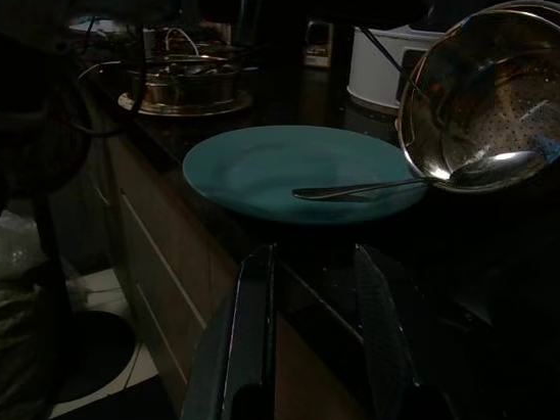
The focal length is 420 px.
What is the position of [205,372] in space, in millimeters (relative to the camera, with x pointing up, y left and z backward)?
(-27, 12, -70)

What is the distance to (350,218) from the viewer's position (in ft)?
1.009

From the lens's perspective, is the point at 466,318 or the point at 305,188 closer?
the point at 466,318

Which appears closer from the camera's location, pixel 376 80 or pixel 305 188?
pixel 305 188

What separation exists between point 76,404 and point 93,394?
41 millimetres

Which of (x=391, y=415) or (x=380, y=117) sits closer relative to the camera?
(x=391, y=415)

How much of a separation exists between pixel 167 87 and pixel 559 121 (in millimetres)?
429

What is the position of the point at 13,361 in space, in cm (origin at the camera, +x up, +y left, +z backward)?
(-33.5, 58.9, -92.1)

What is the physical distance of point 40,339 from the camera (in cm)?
97.3

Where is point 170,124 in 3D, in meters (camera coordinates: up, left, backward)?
(0.111, 0.142, -0.529)

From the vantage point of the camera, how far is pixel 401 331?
0.247ft

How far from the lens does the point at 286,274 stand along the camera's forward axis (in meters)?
0.267

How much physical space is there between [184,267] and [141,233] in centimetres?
24.9

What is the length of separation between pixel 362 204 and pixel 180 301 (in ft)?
1.380

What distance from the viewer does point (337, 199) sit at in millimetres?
337

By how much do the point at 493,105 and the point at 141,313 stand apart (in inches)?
37.82

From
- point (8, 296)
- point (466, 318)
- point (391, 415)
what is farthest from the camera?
point (8, 296)

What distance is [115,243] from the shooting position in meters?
1.132

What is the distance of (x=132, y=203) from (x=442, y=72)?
0.636 meters

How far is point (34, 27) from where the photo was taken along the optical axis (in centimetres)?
21.2

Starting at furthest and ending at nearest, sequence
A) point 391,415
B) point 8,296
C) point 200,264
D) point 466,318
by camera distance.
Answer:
1. point 8,296
2. point 200,264
3. point 466,318
4. point 391,415

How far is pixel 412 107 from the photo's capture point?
371 millimetres

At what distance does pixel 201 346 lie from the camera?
77 mm
